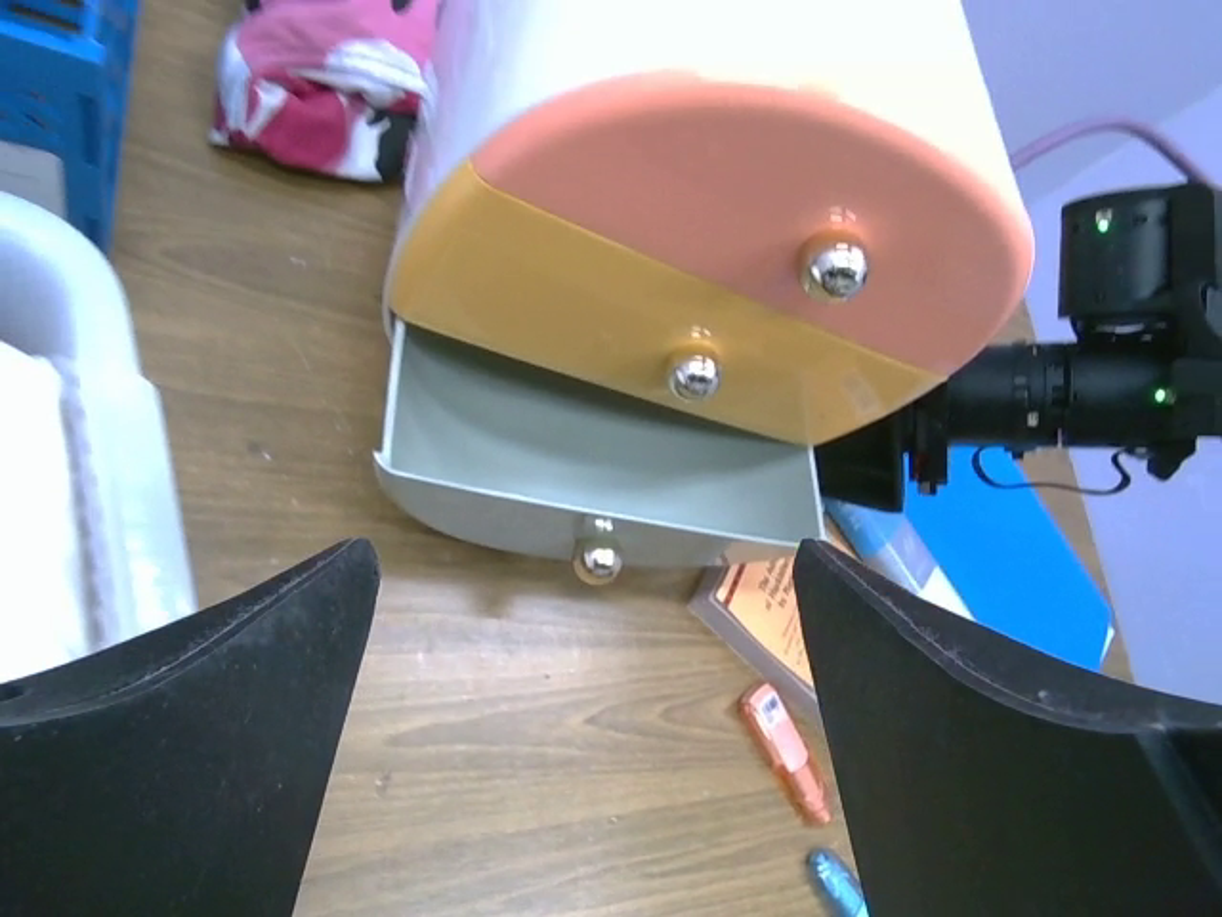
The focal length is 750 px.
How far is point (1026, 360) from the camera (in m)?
0.375
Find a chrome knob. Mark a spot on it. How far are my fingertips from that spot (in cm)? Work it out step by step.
Where the fingertips would meet: at (583, 562), depth ≈ 14.9 cm
Chrome knob: at (833, 272), depth ≈ 23.3 cm
Forward = object depth - fingertip depth = 23.3 - 14.9 = 8.4 cm
Right of the fingertips ≈ 7.4 cm
Down from the fingertips ≈ -8.0 cm
Distance = √(forward² + right² + down²) = √(8.4² + 7.4² + (-8.0)²) = 13.8 cm
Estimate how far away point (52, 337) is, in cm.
22.0
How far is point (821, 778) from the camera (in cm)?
43.8
